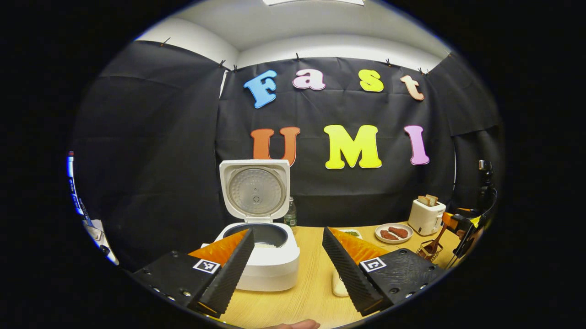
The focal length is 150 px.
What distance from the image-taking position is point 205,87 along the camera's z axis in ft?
2.57

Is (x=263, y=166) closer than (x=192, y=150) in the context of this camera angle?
Yes

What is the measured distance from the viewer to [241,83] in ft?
3.14

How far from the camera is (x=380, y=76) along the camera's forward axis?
0.78 m

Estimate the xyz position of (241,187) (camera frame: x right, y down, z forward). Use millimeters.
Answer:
(-172, 79, 468)

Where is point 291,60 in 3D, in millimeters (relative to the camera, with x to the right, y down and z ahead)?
(-9, -997, 904)

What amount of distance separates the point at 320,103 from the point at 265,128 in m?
0.42

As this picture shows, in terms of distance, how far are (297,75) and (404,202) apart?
1279mm

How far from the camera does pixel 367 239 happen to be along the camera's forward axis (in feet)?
1.76

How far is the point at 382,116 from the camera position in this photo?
79.6 centimetres

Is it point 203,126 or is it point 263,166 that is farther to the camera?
point 203,126

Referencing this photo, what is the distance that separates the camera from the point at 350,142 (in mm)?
835

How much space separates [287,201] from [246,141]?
630 millimetres

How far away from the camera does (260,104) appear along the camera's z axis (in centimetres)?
94.3

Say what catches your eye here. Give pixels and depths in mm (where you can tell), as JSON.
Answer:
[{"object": "holder", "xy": [429, 250]}, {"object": "cooker", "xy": [268, 256], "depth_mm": 238}]

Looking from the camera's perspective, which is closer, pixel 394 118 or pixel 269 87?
pixel 394 118

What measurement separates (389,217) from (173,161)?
1403 millimetres

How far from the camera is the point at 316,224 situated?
2.754ft
